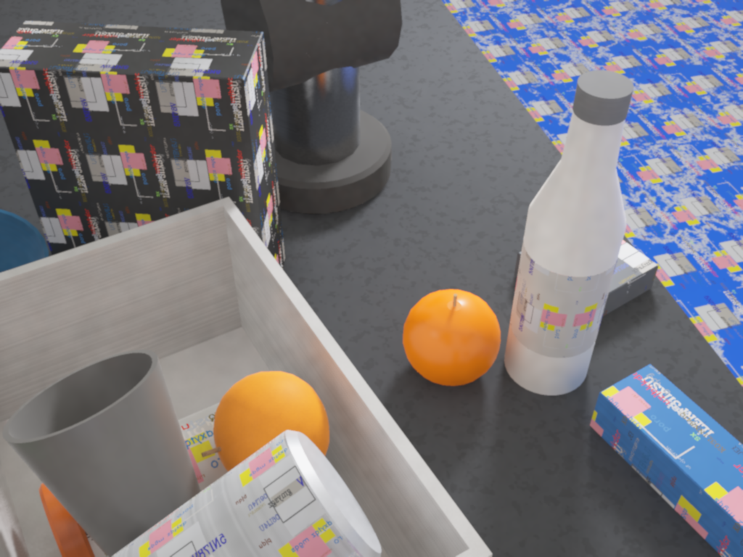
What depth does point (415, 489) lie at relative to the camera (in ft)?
1.364

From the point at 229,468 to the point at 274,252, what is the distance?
9.42 inches

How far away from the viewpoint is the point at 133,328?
0.584 meters

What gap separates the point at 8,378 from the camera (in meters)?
0.554

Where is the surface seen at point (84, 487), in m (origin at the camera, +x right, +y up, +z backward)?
(-0.132, -0.096, -0.387)

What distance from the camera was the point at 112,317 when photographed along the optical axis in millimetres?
568

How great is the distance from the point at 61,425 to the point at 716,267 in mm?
1860

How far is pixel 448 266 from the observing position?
2.270 ft

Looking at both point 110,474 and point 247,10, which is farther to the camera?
point 247,10

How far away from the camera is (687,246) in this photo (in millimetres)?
2065

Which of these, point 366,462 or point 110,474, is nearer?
point 110,474

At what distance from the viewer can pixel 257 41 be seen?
0.547m

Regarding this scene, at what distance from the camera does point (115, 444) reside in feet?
1.258

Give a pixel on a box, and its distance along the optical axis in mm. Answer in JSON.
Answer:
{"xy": [139, 127], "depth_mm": 544}

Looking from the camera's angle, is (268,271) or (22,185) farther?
(22,185)

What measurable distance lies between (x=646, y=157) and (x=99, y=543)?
2.177 m

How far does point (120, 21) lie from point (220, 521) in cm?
80.6

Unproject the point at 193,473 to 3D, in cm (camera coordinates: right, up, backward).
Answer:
(-9.1, -10.0, -43.0)
